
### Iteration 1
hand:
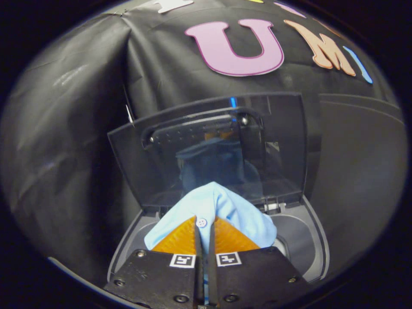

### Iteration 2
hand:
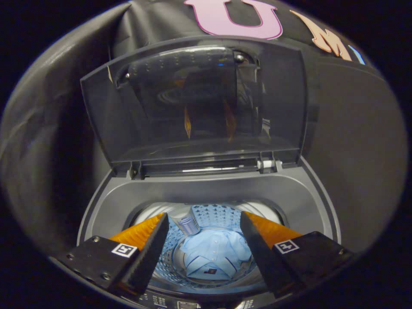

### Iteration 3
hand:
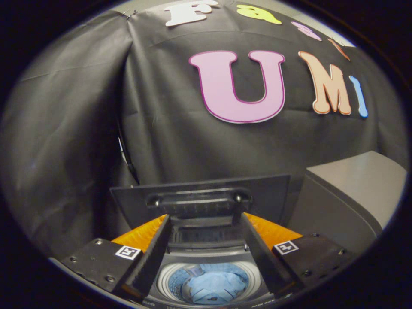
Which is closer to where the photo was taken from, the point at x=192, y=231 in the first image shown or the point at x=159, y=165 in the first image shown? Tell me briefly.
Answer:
I'd say the point at x=192, y=231 in the first image shown.
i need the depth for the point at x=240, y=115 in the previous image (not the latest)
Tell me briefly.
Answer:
Close to 170 millimeters.

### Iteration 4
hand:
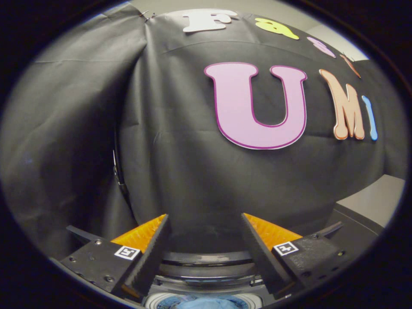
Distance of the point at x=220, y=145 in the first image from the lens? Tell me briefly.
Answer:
199 millimeters.

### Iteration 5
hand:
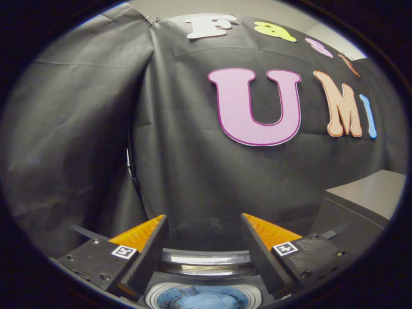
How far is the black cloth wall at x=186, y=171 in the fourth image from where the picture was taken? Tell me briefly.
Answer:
384 millimeters or so.
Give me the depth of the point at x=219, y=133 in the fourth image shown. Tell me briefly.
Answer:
About 370 millimeters.
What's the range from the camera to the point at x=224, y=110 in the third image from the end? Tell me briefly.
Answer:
It's roughly 418 millimeters from the lens.
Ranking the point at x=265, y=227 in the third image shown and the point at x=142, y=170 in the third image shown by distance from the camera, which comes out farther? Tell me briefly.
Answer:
The more distant is the point at x=142, y=170 in the third image shown.
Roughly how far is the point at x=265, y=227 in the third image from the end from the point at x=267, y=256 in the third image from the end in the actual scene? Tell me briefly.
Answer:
Around 45 millimeters, point to point.
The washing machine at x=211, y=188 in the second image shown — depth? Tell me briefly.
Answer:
Around 193 millimeters.
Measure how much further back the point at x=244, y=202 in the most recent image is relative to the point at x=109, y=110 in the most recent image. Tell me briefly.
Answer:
About 149 millimeters further away.
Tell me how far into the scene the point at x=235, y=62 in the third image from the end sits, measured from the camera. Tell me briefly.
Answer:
350 millimeters or so.
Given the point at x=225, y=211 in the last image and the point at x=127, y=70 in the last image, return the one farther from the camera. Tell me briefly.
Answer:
The point at x=225, y=211 in the last image is more distant.
